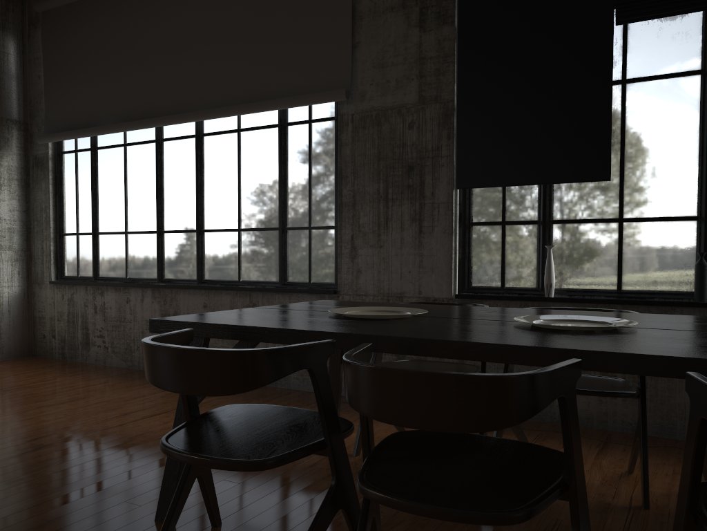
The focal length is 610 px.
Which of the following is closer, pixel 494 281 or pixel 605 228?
pixel 605 228

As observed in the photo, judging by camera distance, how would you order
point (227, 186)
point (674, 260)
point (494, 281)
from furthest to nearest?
point (227, 186), point (494, 281), point (674, 260)

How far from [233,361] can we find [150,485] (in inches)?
72.1

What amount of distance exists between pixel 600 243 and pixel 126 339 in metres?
5.30

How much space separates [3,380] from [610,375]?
19.5ft

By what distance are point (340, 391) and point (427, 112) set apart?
2.54 meters

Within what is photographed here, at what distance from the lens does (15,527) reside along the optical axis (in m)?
2.95

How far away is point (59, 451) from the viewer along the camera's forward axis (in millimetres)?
4121

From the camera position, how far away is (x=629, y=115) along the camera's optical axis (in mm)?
4591

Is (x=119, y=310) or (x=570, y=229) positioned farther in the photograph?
(x=119, y=310)

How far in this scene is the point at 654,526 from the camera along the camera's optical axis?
298 centimetres

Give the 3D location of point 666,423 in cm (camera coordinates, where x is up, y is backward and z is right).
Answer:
(-100, -446, 228)

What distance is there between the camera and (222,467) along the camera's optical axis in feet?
7.23

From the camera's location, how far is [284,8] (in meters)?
5.90

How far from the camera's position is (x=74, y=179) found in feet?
25.3

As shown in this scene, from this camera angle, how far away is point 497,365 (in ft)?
16.6

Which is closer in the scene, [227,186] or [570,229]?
[570,229]

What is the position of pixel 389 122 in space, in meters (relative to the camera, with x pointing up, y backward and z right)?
(1.44, -5.45, 0.32)

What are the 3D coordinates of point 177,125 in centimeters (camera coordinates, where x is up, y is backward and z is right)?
(178, -682, -196)

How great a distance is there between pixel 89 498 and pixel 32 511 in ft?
0.90

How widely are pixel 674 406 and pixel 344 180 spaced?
3.28 metres

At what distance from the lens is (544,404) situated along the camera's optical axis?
173 centimetres

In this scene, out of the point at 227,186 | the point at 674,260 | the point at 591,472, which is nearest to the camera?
the point at 591,472
